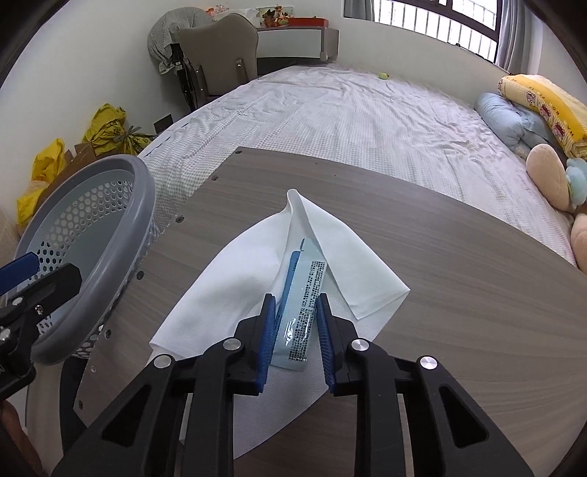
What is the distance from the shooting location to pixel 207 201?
185 millimetres

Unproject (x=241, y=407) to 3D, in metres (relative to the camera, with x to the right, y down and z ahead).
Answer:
(-0.028, 0.083, 0.097)

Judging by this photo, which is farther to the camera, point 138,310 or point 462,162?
point 462,162

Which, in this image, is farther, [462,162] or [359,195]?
[462,162]

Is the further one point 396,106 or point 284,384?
point 396,106

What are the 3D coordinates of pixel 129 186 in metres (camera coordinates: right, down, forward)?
(-0.217, -0.085, 0.230)

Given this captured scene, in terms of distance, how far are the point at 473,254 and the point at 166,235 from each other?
25.9 cm

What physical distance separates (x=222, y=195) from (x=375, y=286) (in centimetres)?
14.5

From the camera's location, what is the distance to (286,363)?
0.110 meters

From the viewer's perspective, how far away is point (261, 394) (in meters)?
0.101

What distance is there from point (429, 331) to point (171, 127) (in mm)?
749

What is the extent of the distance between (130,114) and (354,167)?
146.2 centimetres

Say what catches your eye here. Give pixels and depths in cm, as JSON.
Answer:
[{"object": "folded white tissue", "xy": [235, 290], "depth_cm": 11.8}, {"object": "grey wood-grain table", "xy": [459, 279], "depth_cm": 13.7}, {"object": "pale blue sachet", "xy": [303, 312], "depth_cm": 12.2}]

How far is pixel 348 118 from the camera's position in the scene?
49.5 centimetres

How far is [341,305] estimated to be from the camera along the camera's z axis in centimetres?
12.9

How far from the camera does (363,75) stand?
0.894m

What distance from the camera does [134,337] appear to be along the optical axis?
0.116 metres

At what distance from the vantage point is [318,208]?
5.98 inches
